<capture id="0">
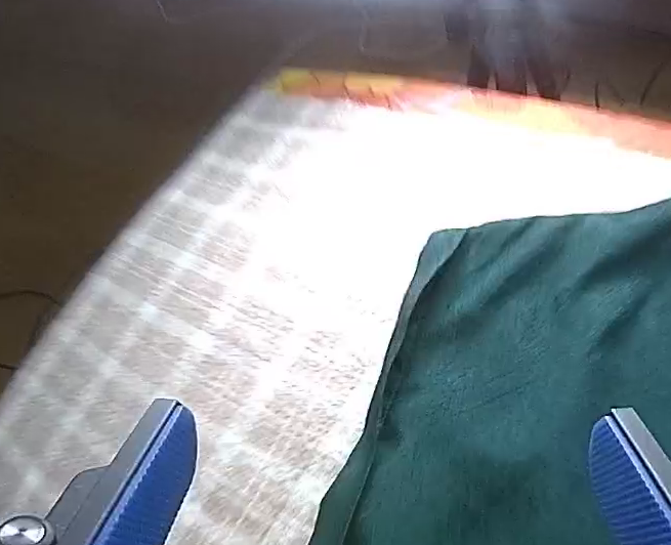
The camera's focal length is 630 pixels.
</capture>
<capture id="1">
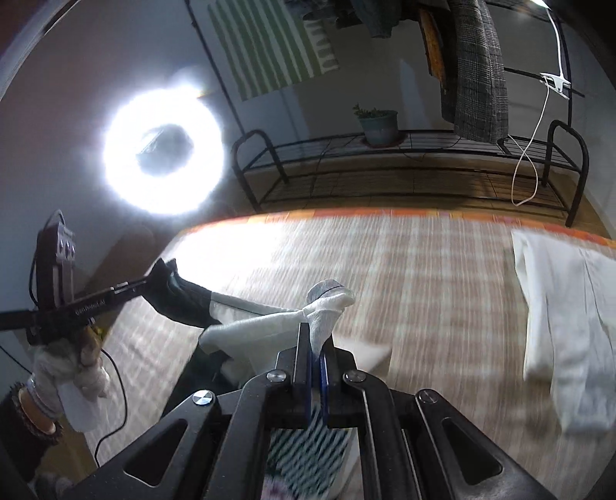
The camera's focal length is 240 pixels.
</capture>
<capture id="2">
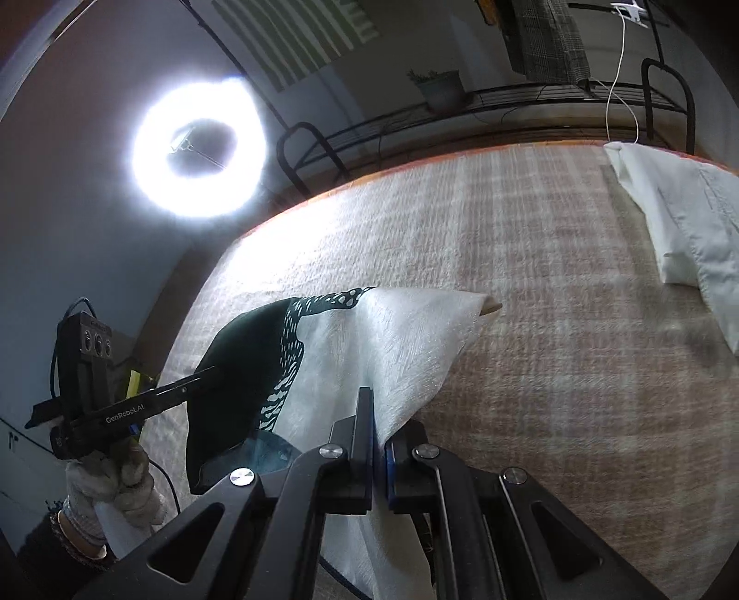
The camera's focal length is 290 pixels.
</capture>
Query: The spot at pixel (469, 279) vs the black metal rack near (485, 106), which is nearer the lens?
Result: the spot at pixel (469, 279)
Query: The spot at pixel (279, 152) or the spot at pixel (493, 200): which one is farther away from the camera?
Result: the spot at pixel (279, 152)
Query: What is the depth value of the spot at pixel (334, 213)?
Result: around 397 millimeters
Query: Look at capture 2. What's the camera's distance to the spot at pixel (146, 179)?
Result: around 367 millimeters
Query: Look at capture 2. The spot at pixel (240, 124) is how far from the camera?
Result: around 396 millimeters
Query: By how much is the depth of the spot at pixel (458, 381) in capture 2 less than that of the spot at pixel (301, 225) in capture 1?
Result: 225 millimeters
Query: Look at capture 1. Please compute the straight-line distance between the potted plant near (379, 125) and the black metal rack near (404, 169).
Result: around 361 millimeters
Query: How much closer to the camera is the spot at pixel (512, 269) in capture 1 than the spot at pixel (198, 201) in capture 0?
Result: 156 millimeters
